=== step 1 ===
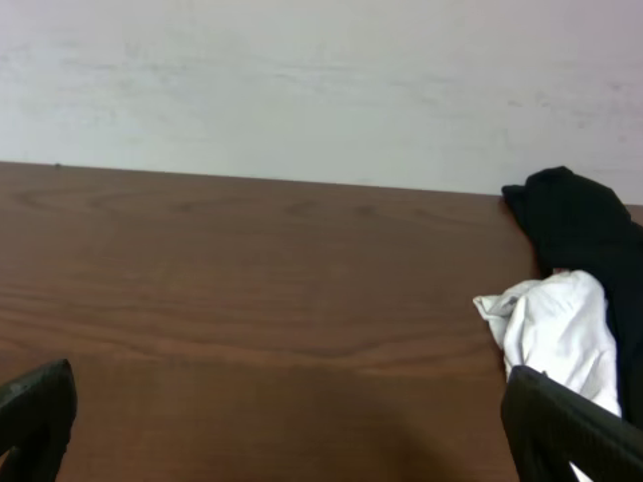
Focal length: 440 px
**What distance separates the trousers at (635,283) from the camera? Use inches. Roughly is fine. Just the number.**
15

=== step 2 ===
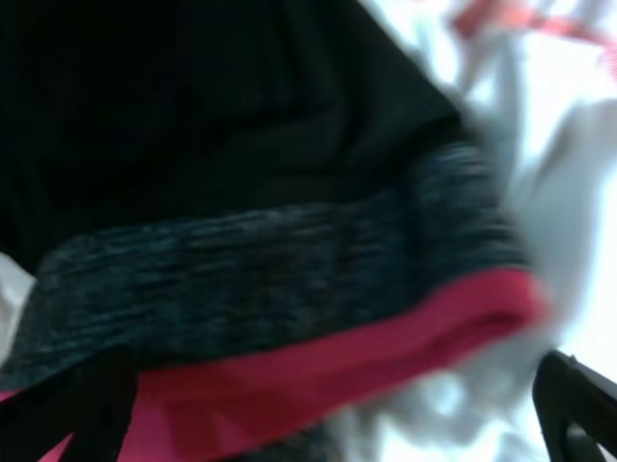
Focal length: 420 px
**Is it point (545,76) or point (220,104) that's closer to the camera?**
point (545,76)

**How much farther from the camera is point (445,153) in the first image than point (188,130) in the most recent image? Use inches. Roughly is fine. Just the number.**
18

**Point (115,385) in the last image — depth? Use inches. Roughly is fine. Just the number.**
4

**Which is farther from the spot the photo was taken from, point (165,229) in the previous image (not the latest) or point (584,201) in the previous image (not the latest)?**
point (584,201) in the previous image (not the latest)

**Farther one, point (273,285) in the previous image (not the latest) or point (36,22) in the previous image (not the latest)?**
point (36,22) in the previous image (not the latest)

